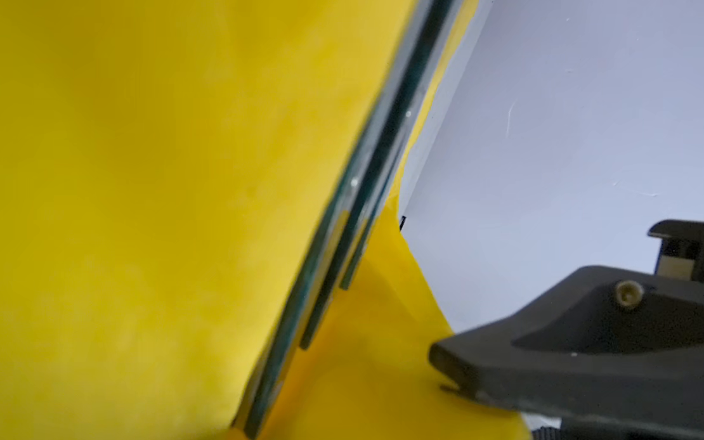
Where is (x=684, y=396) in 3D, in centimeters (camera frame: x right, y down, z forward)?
(5.6, 2.9, 8.2)

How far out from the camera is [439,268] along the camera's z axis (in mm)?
728

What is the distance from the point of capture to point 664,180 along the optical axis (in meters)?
0.61

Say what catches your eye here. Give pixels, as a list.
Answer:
- handles [347, 243]

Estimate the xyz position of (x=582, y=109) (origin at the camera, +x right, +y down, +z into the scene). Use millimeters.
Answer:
(281, -127, 597)

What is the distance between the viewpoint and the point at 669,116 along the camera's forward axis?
58.2cm

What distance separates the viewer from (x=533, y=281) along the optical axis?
701 millimetres

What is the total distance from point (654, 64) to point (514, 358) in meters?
0.60

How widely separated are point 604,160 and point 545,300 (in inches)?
22.39

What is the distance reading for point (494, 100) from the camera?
615 mm

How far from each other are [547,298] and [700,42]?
577mm

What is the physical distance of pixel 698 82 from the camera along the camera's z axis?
566 millimetres

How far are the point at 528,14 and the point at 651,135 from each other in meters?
0.20

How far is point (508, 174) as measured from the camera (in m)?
0.65

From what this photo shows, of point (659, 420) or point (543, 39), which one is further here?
point (543, 39)

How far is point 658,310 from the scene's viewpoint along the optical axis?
0.12 metres
